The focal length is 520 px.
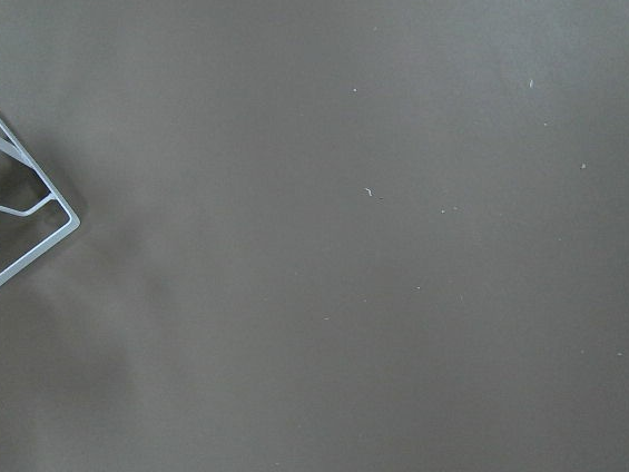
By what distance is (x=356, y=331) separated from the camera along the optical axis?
15.50 inches

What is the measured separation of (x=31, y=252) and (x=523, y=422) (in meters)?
0.392

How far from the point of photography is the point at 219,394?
38.5cm

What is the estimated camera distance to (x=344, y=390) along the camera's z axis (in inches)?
15.19

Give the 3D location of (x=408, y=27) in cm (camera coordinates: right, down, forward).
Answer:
(7.9, -17.7, 44.1)

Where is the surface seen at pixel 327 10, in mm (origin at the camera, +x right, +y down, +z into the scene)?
(11, -192, 443)

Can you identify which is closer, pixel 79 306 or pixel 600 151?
pixel 79 306

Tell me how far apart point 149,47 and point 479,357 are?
1.197 ft

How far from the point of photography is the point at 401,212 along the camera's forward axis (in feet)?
1.349

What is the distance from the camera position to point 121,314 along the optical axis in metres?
0.395

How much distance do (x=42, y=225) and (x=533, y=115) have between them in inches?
15.85

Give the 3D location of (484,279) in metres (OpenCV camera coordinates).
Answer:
(0.133, 0.034, 0.402)

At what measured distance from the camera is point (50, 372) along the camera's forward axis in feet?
1.269

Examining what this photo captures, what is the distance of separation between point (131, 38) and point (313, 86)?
15.7 centimetres

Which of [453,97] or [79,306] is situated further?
[453,97]

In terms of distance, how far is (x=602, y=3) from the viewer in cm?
44.6

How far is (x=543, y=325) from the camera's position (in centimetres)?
39.5

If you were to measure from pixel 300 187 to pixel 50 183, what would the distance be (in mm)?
193

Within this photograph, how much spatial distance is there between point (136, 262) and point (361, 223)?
0.582 ft

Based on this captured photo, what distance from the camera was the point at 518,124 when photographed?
16.75 inches

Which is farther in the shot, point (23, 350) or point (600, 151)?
point (600, 151)
